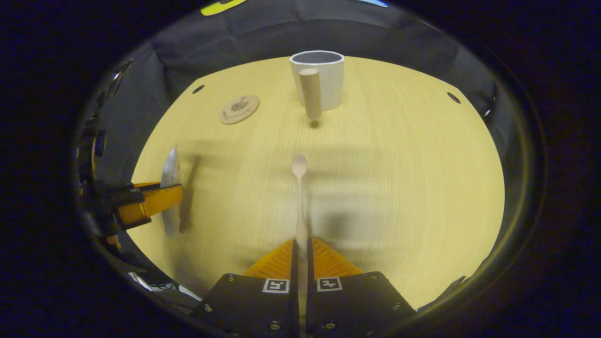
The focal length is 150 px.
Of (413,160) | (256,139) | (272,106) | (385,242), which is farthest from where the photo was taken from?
(272,106)

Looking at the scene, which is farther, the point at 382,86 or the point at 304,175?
the point at 382,86

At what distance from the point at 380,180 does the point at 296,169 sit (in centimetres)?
10.9

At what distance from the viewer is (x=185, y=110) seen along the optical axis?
0.32 meters

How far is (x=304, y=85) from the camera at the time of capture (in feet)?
0.46

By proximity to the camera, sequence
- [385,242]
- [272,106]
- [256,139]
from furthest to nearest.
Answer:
[272,106] → [256,139] → [385,242]

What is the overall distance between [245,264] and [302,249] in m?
0.09

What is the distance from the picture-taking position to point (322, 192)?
18.1 centimetres

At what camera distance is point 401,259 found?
131 millimetres

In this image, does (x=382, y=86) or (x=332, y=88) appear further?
(x=382, y=86)

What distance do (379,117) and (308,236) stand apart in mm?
231

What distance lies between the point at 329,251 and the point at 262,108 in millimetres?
276

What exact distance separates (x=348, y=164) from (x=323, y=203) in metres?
0.07

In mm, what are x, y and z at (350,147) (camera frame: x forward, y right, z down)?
(200, 68, -41)

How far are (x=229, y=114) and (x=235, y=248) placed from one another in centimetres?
27.3

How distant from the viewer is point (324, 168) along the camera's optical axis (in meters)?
0.19

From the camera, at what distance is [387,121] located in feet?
0.68

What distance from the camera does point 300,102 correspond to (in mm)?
248

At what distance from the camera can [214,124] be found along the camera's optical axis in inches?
10.27

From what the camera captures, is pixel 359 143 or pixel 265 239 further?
pixel 359 143

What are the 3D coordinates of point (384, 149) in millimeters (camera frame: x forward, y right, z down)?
(191, 118, -38)

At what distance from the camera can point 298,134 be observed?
21.9 centimetres

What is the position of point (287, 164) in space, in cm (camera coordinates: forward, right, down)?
(20.3, -2.0, -1.3)
